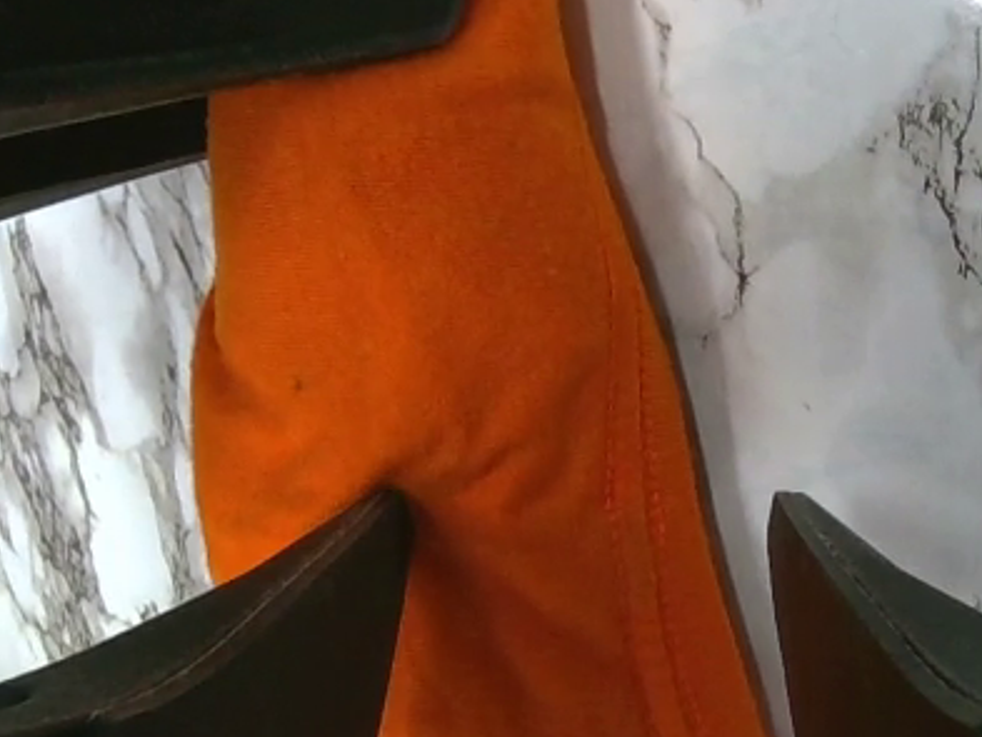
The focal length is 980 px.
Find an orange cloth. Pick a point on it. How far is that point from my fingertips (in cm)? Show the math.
Where the fingertips would meet: pixel (579, 515), depth: about 14.9 cm
Orange cloth: pixel (428, 323), depth: about 14.0 cm
Ahead = object depth - fingertip depth = 14.0 - 14.9 = -0.9 cm
Right of the fingertips: about -2.1 cm
Down from the fingertips: about -2.8 cm
Total distance = sqrt(ahead^2 + right^2 + down^2) = sqrt((-0.9)^2 + (-2.1)^2 + (-2.8)^2) = 3.6 cm
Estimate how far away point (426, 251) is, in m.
0.140
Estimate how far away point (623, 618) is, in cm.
15.1
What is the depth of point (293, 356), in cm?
14.4
